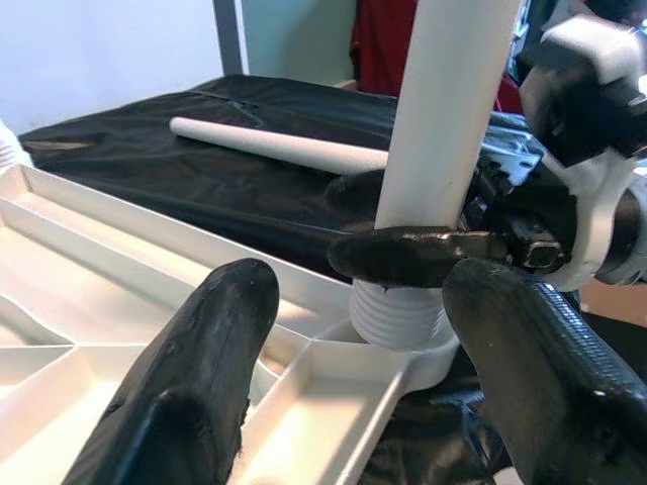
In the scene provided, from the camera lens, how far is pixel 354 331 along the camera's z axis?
247 mm

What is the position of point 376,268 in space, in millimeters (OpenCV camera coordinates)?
(22, 13, 181)

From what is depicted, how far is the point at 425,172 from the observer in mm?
176

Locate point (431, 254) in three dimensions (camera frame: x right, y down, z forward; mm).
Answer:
(44, 6, 173)

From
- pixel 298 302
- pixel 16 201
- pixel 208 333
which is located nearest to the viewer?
pixel 208 333

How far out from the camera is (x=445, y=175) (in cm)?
17.5

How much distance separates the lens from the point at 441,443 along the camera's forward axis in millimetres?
213

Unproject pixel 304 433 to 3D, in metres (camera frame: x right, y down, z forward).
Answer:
(-0.010, 0.097, 0.204)

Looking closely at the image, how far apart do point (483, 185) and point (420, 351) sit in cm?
9.2

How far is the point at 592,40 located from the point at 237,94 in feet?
2.344

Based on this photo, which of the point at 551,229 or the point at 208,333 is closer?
the point at 208,333

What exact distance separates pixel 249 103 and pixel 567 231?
2.075 ft

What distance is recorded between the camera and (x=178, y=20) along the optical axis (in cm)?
85.7

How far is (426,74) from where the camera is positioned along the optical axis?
0.161 m

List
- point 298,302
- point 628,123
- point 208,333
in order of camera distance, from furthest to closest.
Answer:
point 298,302 > point 628,123 > point 208,333

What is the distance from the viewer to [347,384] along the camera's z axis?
0.745ft

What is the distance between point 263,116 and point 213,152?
0.462 feet

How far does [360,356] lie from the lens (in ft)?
0.731

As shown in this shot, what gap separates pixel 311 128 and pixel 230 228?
0.283m

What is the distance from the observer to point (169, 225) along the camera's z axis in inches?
13.32

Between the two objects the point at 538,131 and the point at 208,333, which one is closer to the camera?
the point at 208,333

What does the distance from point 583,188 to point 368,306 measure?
0.111 meters

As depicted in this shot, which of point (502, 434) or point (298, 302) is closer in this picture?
point (502, 434)
